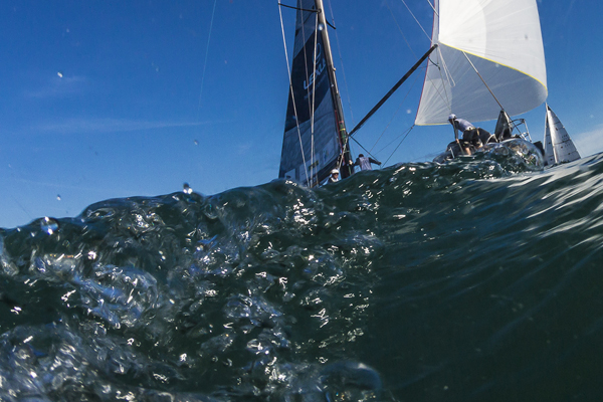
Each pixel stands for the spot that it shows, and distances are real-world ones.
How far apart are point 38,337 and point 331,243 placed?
4.45ft

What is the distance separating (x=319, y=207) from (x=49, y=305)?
1588mm

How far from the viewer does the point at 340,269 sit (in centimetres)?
181

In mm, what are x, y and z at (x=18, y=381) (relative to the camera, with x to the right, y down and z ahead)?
(-763, 486, 979)

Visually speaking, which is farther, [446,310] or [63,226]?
[63,226]

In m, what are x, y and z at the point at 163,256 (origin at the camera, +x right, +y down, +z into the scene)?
(-0.70, 0.28, 1.83)

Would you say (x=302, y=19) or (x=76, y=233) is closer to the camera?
(x=76, y=233)

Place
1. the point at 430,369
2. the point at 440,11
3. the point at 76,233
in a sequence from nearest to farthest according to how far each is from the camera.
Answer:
the point at 430,369
the point at 76,233
the point at 440,11

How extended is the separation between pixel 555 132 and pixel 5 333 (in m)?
25.2

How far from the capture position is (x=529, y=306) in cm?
116

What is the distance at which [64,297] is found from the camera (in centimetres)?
142

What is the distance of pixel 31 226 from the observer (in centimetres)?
183

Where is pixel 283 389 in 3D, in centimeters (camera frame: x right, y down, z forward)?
(-5, 57, 110)

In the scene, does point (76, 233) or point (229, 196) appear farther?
point (229, 196)

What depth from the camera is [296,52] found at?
1519 centimetres

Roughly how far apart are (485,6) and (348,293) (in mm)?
16817

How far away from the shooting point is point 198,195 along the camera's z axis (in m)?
2.24

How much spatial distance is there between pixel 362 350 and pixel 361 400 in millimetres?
219

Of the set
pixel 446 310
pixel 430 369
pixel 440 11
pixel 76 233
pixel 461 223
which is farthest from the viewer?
pixel 440 11

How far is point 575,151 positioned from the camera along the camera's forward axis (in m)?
20.2

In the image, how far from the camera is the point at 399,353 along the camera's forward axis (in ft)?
3.78

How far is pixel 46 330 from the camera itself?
1.21 m

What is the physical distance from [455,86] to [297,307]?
19276 millimetres
